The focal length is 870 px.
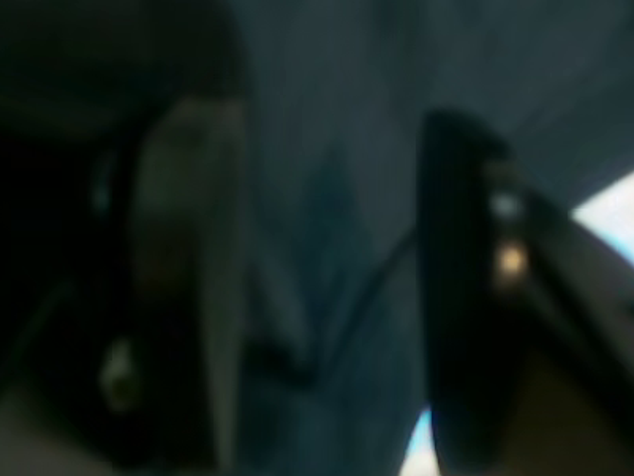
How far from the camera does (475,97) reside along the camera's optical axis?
0.173 m

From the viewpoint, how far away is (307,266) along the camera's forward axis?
0.173 metres

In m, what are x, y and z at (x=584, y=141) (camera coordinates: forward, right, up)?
(0.184, 0.057, 0.021)

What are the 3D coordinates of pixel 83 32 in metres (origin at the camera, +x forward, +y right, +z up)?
(0.147, -0.040, 0.035)

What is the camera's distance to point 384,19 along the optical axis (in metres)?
0.163

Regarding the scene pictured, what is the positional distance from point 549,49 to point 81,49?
3.61 inches

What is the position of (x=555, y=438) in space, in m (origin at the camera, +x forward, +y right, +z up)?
(0.080, 0.022, -0.018)

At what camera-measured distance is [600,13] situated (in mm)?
176

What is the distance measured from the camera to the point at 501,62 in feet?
0.566

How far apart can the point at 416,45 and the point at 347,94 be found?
0.017m

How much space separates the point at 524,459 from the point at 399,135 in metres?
0.092

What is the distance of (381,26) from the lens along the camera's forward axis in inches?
6.41

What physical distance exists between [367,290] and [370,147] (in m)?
0.030

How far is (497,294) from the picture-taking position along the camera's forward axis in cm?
8.5

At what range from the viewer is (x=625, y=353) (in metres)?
0.072

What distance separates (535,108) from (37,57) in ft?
0.320

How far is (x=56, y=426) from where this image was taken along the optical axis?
82 millimetres
